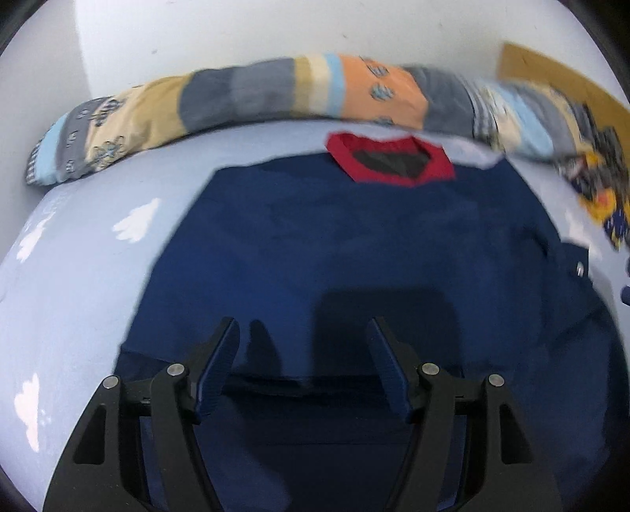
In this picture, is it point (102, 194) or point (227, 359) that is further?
point (102, 194)

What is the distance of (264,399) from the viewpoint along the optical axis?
4.67 inches

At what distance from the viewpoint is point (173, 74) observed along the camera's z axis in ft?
2.089

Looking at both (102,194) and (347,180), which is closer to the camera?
(347,180)

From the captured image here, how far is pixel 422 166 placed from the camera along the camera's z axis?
0.869 feet

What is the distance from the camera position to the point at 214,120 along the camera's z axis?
0.383 m

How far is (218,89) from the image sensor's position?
0.343m

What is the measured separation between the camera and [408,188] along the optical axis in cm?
23.6

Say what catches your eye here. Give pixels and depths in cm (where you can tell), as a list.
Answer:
- light blue bed sheet (79, 275)
- large navy blue jacket (354, 252): 18.3 cm
- red collar (389, 161): 27.7 cm
- long patchwork bolster (315, 91): 35.7 cm
- wooden headboard (551, 66)

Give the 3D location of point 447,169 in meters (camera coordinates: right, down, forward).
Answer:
(0.187, -0.115, 0.258)

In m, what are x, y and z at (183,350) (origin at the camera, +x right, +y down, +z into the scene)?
(-0.072, 0.056, 0.126)

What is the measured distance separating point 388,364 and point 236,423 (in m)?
0.090

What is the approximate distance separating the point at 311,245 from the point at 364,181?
111 millimetres

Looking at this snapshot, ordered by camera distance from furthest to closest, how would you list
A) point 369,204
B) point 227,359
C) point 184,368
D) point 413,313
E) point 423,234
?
point 369,204, point 423,234, point 413,313, point 227,359, point 184,368

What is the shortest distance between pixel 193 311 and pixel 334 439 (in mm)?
116

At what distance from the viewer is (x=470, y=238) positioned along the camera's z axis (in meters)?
0.190

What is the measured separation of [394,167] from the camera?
266 mm
